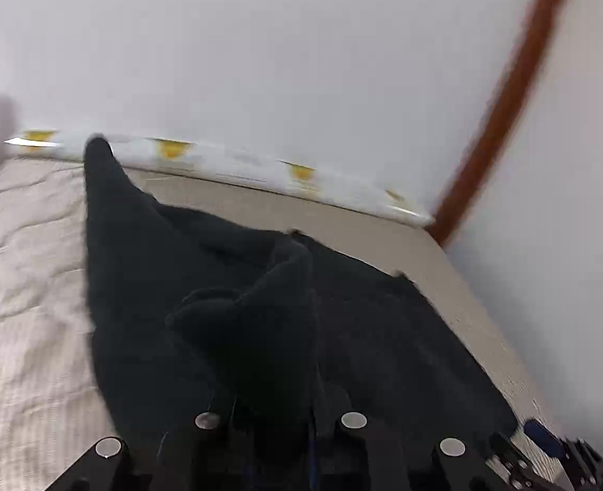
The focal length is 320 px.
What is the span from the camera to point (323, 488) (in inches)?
2.34

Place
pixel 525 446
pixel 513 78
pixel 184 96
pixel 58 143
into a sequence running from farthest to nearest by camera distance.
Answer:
pixel 513 78 → pixel 184 96 → pixel 58 143 → pixel 525 446

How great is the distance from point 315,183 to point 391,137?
21.5 centimetres

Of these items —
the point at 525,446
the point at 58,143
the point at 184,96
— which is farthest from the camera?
the point at 184,96

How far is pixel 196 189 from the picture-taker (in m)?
0.496

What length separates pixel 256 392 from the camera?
0.077 meters

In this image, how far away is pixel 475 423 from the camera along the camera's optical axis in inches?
10.46

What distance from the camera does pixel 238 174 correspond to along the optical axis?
54.6 cm

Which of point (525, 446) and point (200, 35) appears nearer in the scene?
point (525, 446)

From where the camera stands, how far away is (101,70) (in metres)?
0.407

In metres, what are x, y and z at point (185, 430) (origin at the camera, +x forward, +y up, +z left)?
(0.065, -0.044, 0.027)

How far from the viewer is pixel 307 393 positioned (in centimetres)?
8.0

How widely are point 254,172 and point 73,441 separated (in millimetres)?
489

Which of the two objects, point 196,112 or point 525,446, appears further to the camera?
point 196,112

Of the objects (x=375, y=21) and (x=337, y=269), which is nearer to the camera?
(x=337, y=269)

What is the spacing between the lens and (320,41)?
0.506 metres

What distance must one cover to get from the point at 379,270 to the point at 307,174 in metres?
0.232

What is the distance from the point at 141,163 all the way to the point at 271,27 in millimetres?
319

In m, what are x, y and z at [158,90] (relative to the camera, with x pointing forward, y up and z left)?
(0.467, 0.267, 0.233)

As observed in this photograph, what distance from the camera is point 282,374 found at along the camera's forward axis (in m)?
0.079

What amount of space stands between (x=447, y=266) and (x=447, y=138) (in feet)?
1.042

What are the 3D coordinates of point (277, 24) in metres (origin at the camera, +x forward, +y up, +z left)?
(0.466, 0.383, 0.034)

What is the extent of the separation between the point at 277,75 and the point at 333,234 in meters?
0.302
